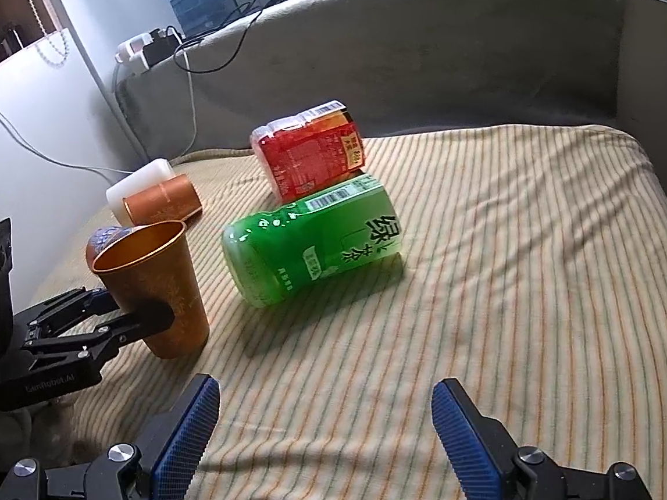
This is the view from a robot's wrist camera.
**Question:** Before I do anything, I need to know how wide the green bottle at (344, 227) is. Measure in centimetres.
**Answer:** It's about 5.7 centimetres across.

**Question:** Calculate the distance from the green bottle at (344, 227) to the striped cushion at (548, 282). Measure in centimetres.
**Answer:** About 14.1 centimetres apart.

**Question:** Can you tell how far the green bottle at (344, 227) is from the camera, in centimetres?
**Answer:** 23.2 centimetres from the camera.

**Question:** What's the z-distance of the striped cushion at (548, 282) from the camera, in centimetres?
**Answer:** Somewhere near 20.1 centimetres.

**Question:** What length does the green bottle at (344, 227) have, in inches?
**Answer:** 4.5 inches.

